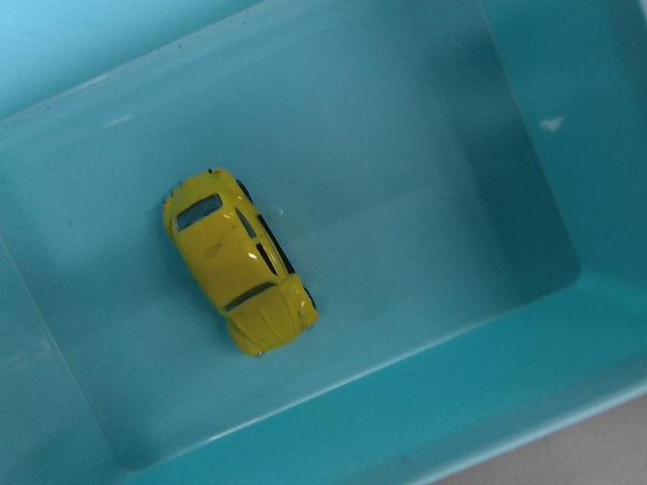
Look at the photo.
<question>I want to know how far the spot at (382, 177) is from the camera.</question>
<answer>roughly 265 millimeters</answer>
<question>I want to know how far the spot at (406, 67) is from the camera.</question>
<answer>roughly 259 millimeters</answer>
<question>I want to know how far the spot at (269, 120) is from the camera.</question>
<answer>roughly 262 millimeters</answer>
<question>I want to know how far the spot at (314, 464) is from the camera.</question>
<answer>roughly 216 millimeters</answer>
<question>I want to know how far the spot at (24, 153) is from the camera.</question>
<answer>roughly 263 millimeters</answer>
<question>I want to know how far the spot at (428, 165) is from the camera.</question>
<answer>roughly 264 millimeters</answer>
